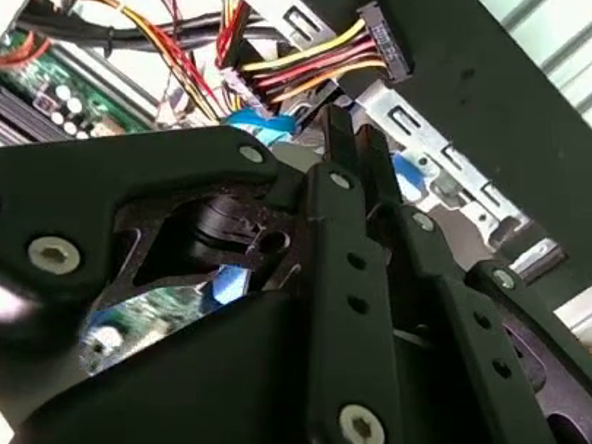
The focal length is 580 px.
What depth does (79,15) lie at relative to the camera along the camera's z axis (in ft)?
0.964

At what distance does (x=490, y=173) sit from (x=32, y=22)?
8.08 inches

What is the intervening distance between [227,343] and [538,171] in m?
0.156

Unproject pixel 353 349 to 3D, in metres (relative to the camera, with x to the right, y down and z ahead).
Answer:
(0.007, 0.016, 0.075)

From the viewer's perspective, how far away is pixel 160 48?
0.280m

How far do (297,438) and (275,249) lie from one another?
57mm

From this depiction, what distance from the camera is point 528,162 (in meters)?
0.196

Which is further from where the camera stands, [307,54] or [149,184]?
[307,54]

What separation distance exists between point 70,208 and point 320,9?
0.115 meters

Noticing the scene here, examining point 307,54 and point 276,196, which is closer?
point 276,196

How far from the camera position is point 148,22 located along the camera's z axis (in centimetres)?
27.9

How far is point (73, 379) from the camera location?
0.237ft

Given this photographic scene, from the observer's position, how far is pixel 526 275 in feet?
0.746

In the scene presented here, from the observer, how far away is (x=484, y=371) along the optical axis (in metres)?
0.083

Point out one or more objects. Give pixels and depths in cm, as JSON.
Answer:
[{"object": "black power connector", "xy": [382, 41], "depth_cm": 15.8}]

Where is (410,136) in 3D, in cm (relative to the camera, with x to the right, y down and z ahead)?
(3.9, -2.9, 19.6)

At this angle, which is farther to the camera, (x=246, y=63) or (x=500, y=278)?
(x=246, y=63)

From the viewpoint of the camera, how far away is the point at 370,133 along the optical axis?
0.513ft
